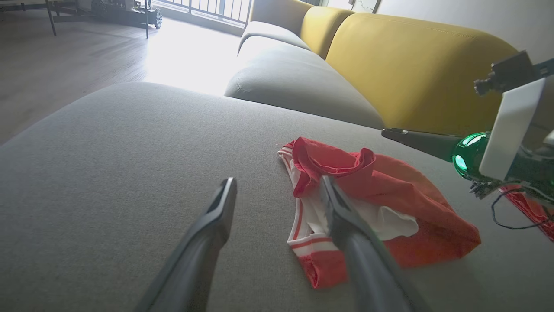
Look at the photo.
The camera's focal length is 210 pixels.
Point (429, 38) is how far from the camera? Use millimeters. 688mm.
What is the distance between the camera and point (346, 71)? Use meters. 1.191m.
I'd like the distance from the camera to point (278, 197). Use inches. 9.8in.
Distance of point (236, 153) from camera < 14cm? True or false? False.
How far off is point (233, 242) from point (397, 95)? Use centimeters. 81.8cm.
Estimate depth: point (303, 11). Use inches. 96.2in.
